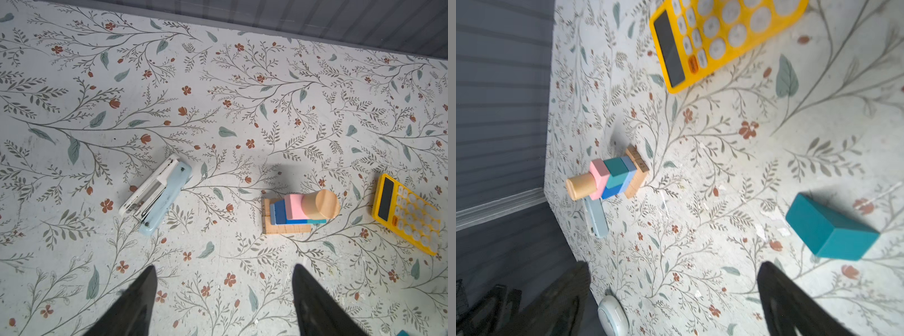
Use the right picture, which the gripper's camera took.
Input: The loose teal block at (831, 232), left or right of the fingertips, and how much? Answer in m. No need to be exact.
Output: 0.12 m to the right
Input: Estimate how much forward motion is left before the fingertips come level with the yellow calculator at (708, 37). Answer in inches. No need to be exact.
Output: 6 in
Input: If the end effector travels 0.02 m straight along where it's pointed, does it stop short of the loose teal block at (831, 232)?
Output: yes
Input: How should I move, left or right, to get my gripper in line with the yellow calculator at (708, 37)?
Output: right
